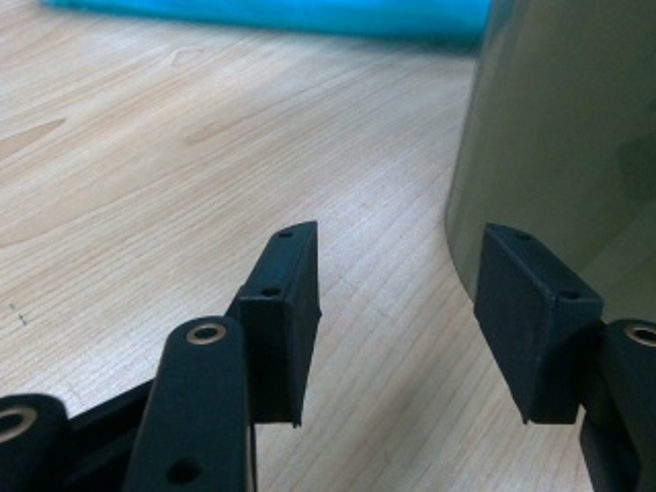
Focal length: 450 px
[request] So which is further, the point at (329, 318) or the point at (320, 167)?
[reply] the point at (320, 167)
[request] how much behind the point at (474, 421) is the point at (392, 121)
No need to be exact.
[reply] ~80 mm
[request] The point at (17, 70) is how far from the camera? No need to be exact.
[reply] ~250 mm
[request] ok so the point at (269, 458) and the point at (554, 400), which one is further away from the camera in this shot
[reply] the point at (269, 458)
